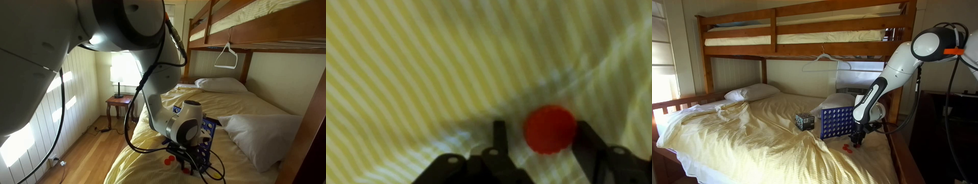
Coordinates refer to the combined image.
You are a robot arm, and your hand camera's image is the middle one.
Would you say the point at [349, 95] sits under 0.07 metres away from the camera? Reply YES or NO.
NO
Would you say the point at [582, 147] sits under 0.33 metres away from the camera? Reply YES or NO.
YES
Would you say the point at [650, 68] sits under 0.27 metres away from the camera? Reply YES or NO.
YES
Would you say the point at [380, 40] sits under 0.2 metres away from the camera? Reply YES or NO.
YES
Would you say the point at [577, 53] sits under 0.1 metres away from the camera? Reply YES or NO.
NO
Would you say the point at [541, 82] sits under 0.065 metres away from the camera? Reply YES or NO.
NO
